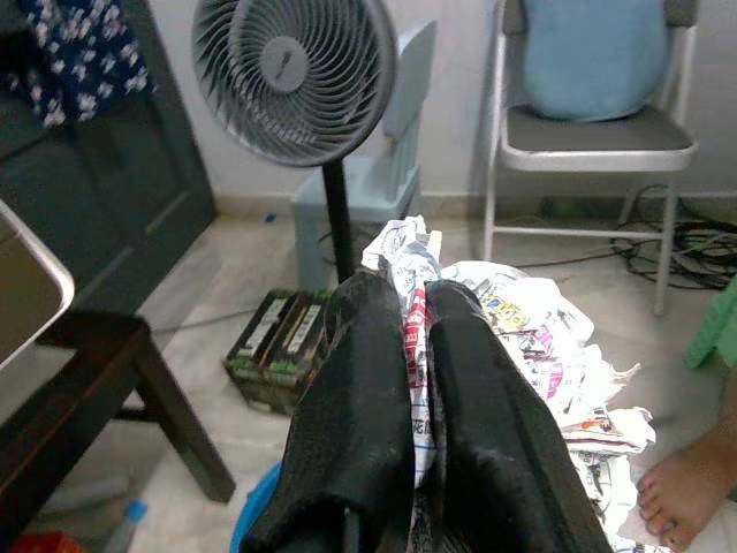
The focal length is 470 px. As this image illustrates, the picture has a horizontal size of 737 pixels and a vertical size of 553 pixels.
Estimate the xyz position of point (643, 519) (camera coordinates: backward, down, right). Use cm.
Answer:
(-74.3, 38.9, 43.8)

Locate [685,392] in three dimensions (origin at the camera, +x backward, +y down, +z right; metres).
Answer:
(-0.897, 0.228, 0.613)

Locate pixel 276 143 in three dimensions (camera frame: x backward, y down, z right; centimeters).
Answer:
(-60.4, -16.9, -11.8)

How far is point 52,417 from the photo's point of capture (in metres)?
0.480

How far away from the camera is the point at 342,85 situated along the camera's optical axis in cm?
55.5

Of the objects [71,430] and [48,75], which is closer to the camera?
[71,430]

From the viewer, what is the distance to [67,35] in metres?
0.915

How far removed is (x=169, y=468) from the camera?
2.907 feet

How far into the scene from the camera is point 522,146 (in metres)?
0.948

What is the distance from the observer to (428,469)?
0.068 metres

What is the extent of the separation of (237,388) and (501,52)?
96.1 centimetres

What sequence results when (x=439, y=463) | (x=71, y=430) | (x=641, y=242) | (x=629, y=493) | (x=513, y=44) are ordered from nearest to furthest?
(x=439, y=463)
(x=629, y=493)
(x=71, y=430)
(x=513, y=44)
(x=641, y=242)

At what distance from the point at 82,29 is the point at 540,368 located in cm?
122.8

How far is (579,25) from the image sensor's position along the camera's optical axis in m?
0.972

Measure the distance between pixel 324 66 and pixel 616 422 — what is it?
53.9cm

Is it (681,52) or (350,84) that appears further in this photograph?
(681,52)

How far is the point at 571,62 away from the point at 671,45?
0.211 metres

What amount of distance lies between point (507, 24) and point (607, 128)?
33.6 cm

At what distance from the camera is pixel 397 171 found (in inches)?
40.91

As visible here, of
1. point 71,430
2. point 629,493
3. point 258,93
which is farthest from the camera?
point 258,93

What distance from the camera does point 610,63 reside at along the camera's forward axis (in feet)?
3.190

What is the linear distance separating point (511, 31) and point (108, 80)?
92.9cm
